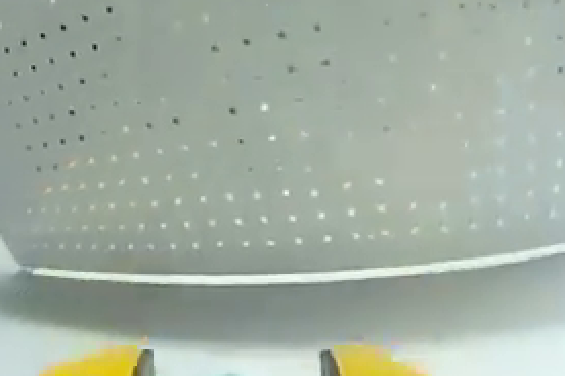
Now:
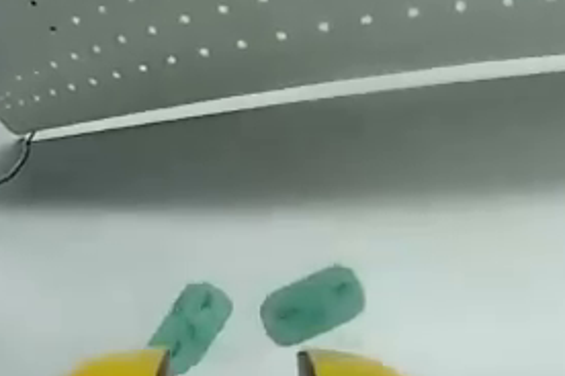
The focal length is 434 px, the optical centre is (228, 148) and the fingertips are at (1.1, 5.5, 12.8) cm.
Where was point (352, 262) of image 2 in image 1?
[242, 374]
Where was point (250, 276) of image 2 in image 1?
out of view
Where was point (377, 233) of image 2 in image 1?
[265, 361]
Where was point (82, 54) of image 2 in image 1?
[80, 210]
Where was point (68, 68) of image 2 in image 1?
[67, 220]
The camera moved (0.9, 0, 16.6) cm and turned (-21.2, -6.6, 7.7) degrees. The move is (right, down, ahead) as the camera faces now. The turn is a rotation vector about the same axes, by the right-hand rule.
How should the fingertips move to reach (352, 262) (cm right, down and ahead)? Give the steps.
Same point in image 1: (242, 374)
Lens distortion: too large to triangulate
Estimated depth ≈ 18.3 cm
Right of the camera ≈ 5.5 cm
Down from the camera ≈ 5.1 cm
From the fingertips = (right, down, depth) − fingertips = (5.5, 5.1, 18.3) − (1.1, 5.5, 12.8) = (4.4, -0.4, 5.5) cm
Would closing now pinch that exact spot? no
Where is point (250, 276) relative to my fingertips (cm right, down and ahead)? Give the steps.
Same point in image 1: out of view, so can't triangulate
Estimated depth ≈ 20.2 cm
Right of the camera ≈ 1.0 cm
Down from the camera ≈ 6.2 cm
From the fingertips = (right, down, depth) − fingertips = (1.0, 6.2, 20.2) − (1.1, 5.5, 12.8) = (-0.1, 0.7, 7.4) cm
Would closing now pinch that exact spot? no
